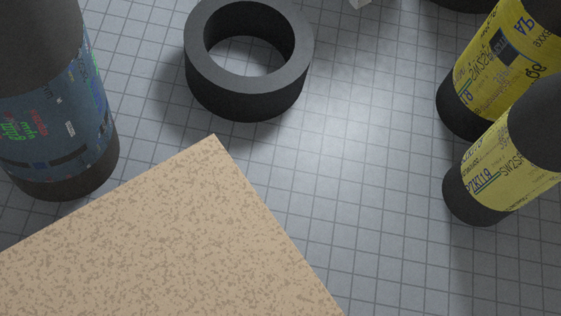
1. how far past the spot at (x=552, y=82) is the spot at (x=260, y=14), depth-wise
0.149 m
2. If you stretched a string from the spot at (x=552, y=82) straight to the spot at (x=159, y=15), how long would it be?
0.340 m
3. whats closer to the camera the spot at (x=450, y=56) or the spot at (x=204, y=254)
The spot at (x=204, y=254)
